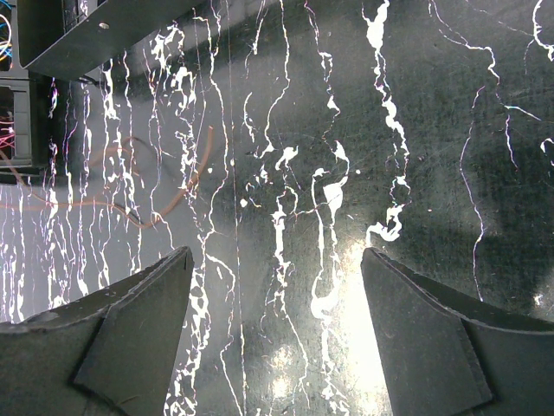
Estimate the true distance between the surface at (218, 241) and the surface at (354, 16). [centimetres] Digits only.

19.7

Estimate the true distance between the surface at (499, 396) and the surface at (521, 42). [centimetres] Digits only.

18.2

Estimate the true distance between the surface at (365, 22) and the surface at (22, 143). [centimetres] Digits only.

46.7

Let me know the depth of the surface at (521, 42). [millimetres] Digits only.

170

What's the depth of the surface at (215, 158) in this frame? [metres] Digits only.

0.294

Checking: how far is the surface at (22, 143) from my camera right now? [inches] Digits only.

17.8

